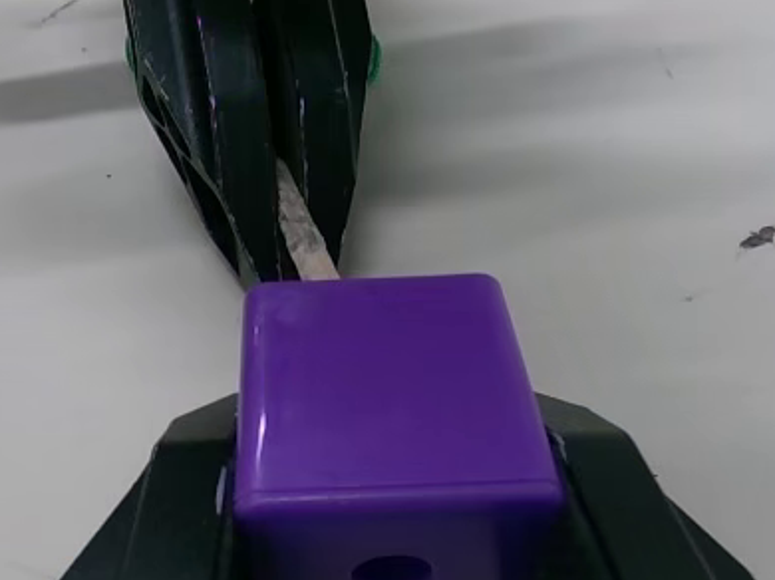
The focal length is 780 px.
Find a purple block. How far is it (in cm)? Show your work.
Location: (400, 499)
Edge pixels: (237, 463), (549, 451)
Size in the image = √((549 − 237)² + (463 − 451)²) = 312 px
Physical size ≈ 2.8 cm
Distance = focal length × physical size / size in the image = 780 × 2.8 / 312 = 7.0 cm
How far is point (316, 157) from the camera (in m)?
0.105
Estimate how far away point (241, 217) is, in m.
0.099
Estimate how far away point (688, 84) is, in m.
0.144
